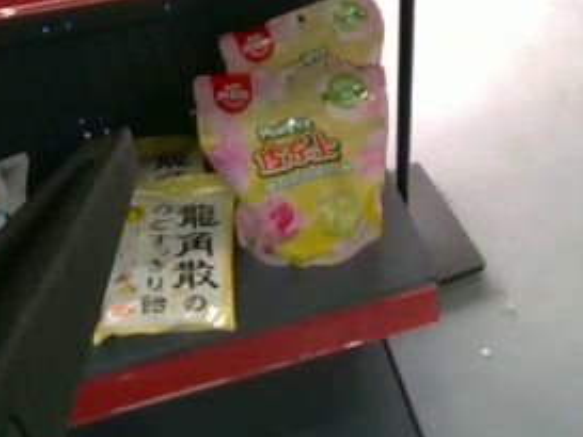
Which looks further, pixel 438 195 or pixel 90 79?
pixel 438 195

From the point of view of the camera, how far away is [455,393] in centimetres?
122.8

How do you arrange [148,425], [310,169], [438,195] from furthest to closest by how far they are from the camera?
1. [438,195]
2. [148,425]
3. [310,169]

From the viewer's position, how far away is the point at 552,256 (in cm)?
137.8

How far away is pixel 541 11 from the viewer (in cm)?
187.1

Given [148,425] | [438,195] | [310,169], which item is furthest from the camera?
[438,195]

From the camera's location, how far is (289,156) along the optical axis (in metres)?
0.693

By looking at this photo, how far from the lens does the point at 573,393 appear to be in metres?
1.206

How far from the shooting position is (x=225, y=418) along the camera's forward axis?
3.778 feet

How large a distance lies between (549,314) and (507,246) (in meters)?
0.171

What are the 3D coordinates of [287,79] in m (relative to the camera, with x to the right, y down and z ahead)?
(-0.003, -0.129, 0.640)

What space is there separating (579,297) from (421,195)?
0.369 m

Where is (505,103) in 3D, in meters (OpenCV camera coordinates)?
(0.526, -0.284, 1.666)

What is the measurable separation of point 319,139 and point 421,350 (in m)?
0.711

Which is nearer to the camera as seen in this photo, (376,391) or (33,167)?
(33,167)

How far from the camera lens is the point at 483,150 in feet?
5.172

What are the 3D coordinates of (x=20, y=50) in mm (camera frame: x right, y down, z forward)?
(-289, -183, 764)

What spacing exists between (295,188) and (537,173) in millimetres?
968

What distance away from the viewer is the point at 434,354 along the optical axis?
1277mm

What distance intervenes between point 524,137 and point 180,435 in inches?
39.39

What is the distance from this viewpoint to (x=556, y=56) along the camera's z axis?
1.759 meters

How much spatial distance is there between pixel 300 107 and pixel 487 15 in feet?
4.656

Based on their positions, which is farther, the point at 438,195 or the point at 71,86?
the point at 438,195
